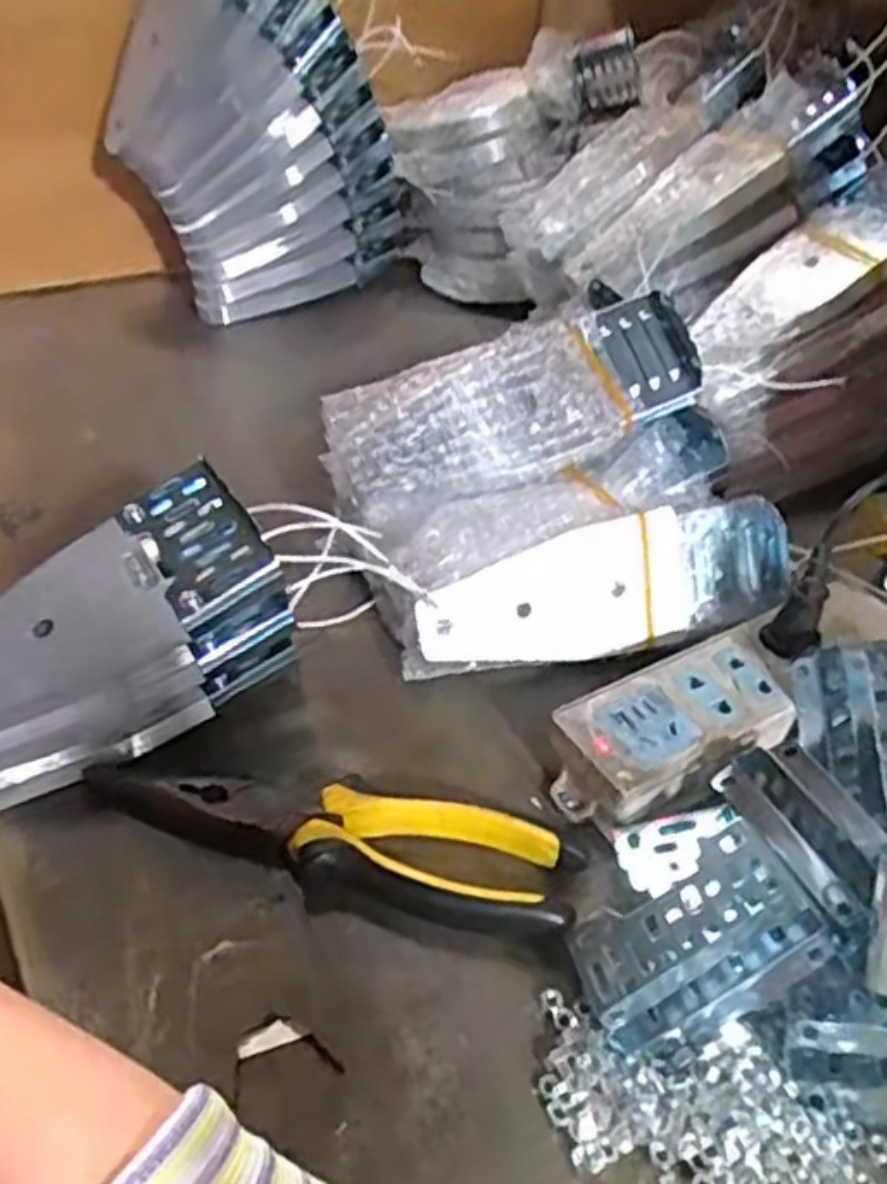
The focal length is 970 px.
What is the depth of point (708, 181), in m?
0.54
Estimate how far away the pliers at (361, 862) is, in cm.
37.1
